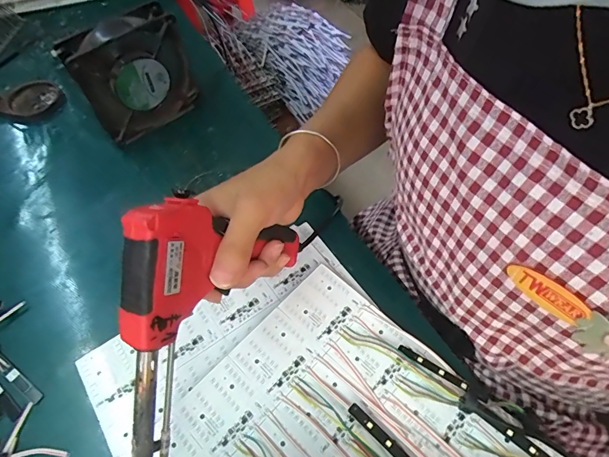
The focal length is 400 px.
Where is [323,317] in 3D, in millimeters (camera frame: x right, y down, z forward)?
(16, 76, 343)

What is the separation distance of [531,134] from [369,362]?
0.206m

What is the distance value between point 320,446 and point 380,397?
58 millimetres

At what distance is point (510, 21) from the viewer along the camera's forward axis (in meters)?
0.198

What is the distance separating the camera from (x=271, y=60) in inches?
38.90

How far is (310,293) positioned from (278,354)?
2.31 inches

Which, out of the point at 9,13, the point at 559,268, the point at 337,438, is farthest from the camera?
the point at 9,13

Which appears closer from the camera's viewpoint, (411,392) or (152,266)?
(152,266)

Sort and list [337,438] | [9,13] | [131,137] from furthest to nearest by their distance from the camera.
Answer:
[9,13], [131,137], [337,438]

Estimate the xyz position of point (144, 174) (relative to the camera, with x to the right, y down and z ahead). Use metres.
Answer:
(-0.182, -0.062, 0.457)

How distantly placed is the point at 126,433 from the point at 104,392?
0.128 ft

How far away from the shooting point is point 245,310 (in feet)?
1.171

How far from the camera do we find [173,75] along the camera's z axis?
460mm

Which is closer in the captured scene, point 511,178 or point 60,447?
point 511,178

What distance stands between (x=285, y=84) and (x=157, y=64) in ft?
2.060

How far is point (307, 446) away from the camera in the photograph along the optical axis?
0.293m

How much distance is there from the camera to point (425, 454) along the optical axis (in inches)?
11.24

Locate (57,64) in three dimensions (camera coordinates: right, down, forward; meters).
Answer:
(-0.347, -0.230, 0.563)

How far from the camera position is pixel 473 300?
0.253 meters

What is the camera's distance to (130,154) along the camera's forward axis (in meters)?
0.472

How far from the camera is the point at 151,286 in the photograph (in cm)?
22.9

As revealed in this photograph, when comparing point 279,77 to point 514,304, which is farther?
point 279,77

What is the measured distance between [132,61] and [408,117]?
30.2 centimetres
